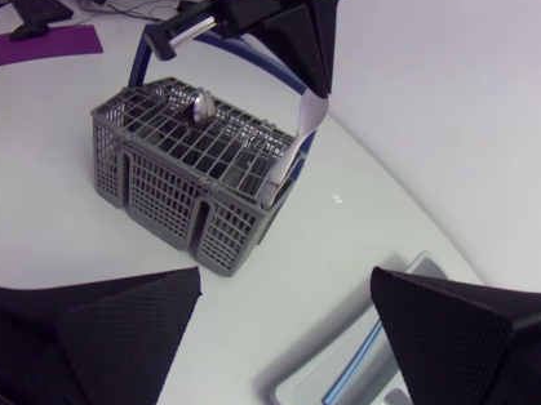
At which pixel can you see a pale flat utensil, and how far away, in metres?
(307, 121), 0.220 metres

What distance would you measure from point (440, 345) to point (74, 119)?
0.531m

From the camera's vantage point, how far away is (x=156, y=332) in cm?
7.2

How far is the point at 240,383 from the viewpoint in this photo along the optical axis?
0.255 m

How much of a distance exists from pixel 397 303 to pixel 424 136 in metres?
0.685

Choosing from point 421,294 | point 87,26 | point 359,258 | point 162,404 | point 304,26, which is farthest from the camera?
point 87,26

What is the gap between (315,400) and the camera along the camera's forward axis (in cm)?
26.4

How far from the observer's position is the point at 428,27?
0.551 meters

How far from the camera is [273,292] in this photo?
0.349 meters

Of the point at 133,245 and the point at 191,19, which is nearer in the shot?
the point at 191,19

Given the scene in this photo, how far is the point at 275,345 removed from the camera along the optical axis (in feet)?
0.986

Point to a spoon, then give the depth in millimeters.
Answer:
[202,105], 310 millimeters

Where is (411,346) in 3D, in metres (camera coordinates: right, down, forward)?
(0.041, 0.043, 0.071)

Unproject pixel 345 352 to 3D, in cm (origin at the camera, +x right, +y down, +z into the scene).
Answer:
(9.0, 18.7, 32.1)

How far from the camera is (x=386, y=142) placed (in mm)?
722

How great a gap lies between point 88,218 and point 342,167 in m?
0.513

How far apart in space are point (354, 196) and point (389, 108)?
297mm

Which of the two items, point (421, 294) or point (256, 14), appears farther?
point (256, 14)

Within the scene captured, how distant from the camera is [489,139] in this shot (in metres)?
0.521
